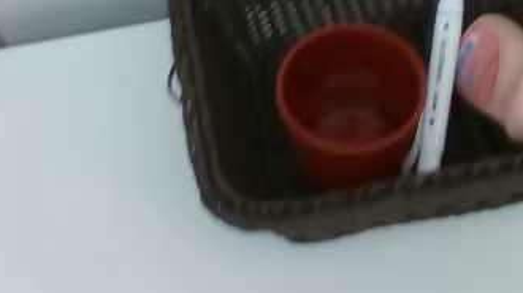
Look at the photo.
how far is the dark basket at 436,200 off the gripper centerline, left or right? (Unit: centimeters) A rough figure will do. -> Looks like 9 cm right.
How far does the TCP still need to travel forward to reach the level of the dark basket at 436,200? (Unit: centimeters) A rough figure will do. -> About 32 cm along the axis.
